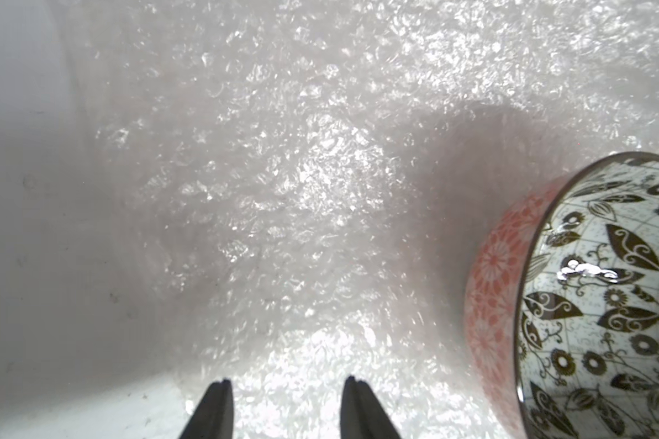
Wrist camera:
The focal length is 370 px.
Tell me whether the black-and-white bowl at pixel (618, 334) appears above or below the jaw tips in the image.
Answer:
above
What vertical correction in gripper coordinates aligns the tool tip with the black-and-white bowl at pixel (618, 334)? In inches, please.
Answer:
1.7 in down
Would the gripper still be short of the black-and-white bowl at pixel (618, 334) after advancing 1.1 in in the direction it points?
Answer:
yes
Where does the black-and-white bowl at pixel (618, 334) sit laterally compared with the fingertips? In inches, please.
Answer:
6.0 in to the right
